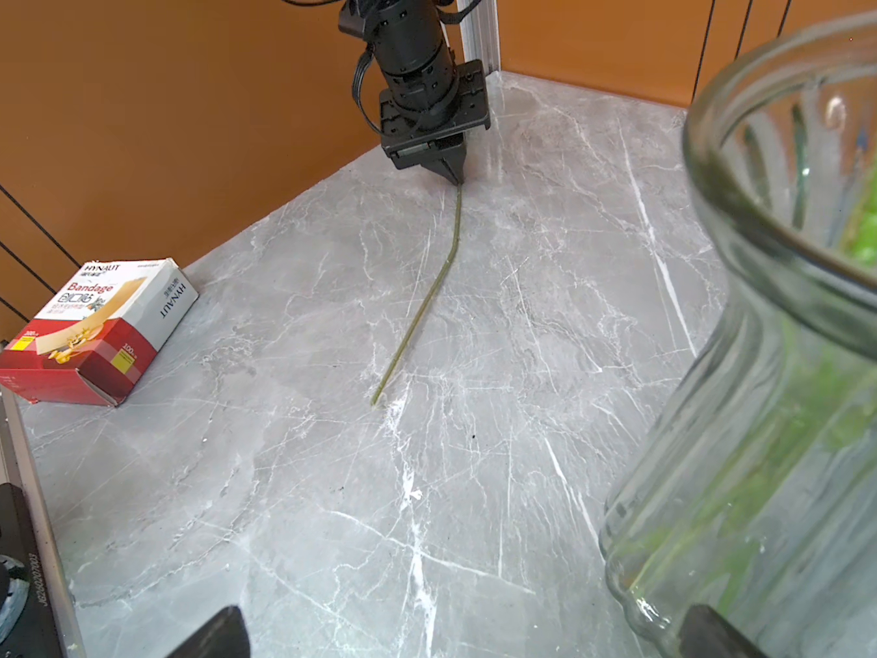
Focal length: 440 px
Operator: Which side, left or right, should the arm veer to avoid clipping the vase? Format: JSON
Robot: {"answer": "left"}
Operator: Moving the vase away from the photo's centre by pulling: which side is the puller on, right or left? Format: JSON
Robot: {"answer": "right"}
